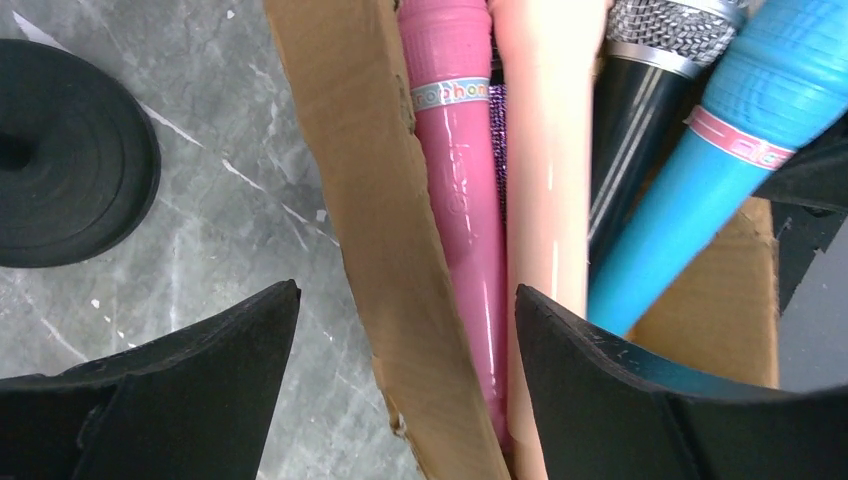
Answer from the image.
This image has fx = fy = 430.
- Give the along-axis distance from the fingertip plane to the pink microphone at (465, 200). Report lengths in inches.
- 1.8 inches
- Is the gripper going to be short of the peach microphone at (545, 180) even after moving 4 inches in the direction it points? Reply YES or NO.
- NO
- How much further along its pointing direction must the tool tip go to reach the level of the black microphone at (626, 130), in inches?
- 2.8 inches
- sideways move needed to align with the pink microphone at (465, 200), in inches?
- right by 0.9 inches
